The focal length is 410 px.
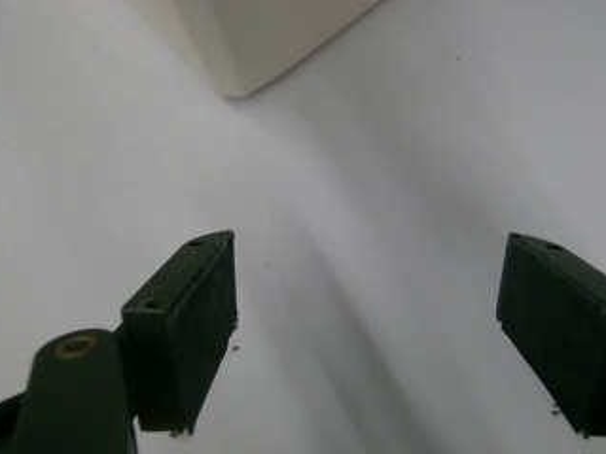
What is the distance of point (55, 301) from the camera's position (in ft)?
0.529

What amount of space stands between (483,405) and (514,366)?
1.9cm

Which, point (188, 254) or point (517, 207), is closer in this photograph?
point (188, 254)

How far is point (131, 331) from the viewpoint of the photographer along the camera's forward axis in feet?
0.224

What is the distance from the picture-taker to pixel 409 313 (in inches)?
6.09

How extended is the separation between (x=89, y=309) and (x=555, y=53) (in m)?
0.224

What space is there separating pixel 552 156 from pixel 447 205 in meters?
0.051

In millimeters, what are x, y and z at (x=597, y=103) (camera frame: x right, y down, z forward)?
(129, -54, 172)

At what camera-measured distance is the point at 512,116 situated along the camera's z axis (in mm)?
172

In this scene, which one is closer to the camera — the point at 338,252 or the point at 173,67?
the point at 338,252

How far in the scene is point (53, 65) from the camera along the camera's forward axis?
0.184m

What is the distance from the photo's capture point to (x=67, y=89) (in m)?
0.182

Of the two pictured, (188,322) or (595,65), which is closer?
(188,322)

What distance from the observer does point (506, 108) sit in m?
0.173

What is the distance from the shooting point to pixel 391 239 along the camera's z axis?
161mm

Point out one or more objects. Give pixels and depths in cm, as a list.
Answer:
- bin [249, 36]: 13.7 cm

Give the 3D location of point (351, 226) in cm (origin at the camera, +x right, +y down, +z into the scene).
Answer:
(2.0, 0.0, 16.3)

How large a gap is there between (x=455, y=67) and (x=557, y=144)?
0.055 metres
